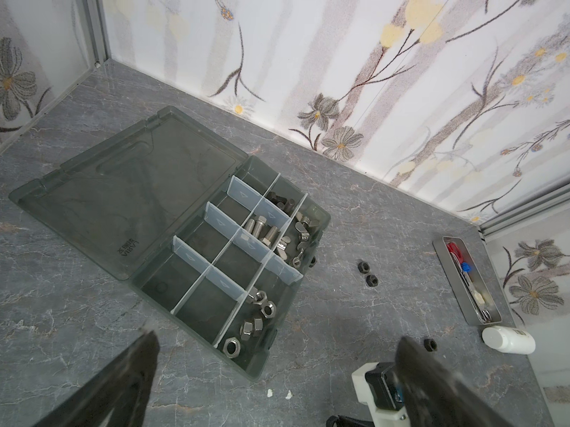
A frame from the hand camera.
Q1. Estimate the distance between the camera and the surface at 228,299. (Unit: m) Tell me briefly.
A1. 0.369 meters.

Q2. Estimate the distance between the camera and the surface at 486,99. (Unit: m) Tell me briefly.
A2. 0.543 meters.

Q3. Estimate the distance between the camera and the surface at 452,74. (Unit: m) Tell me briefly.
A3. 0.512 meters.

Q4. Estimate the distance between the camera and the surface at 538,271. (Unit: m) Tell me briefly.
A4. 0.696 meters.

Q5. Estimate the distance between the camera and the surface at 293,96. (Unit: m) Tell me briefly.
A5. 0.568 meters.

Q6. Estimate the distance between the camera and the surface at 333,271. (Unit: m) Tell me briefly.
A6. 0.479 meters.

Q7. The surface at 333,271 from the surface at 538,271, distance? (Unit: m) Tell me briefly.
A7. Roughly 0.653 meters in a straight line.

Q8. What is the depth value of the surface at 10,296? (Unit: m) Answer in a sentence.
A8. It's about 0.271 meters away.

